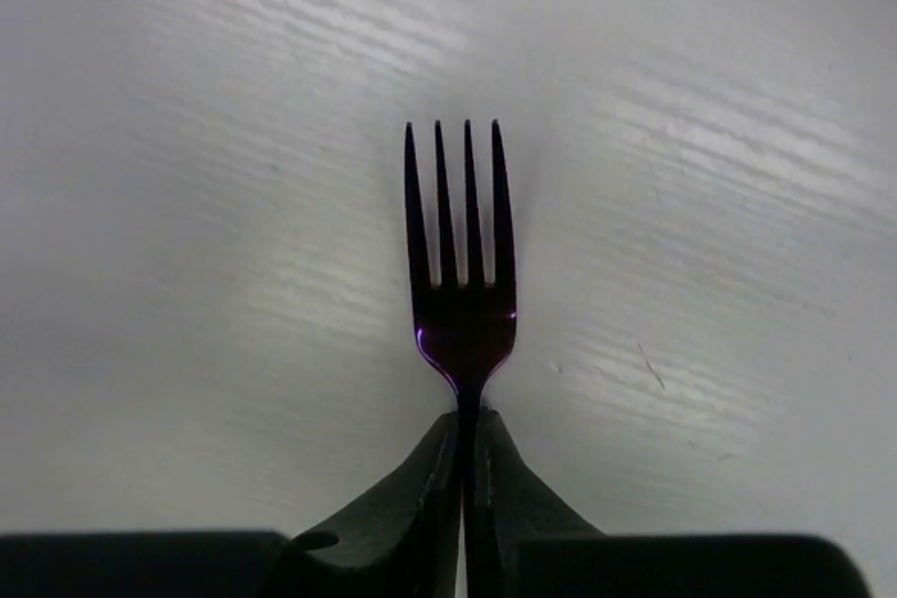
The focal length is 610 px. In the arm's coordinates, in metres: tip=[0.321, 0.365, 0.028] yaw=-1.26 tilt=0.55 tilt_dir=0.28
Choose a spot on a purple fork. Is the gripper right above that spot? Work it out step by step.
Purple fork: at (463, 320)
Going straight down, the gripper lands at: (470, 424)
Offset right in the picture ~ 0.000 m
Offset up in the picture ~ 0.028 m
Picture right, in the arm's axes = (cos(yaw), sin(yaw)) = (cos(-1.26), sin(-1.26)) = (0.306, -0.952)
Picture up, in the arm's axes = (-sin(yaw), cos(yaw)) = (0.952, 0.306)
Move = offset right * picture right + offset up * picture up = 0.000 * (0.306, -0.952) + 0.028 * (0.952, 0.306) = (0.027, 0.009) m
Goal = tip + move = (0.321, 0.365) + (0.027, 0.009) = (0.348, 0.374) m
Distance to move = sqrt(0.027**2 + 0.009**2) = 0.028 m
Lined up (within 0.02 m)? 0.028 >= 0.02, so no
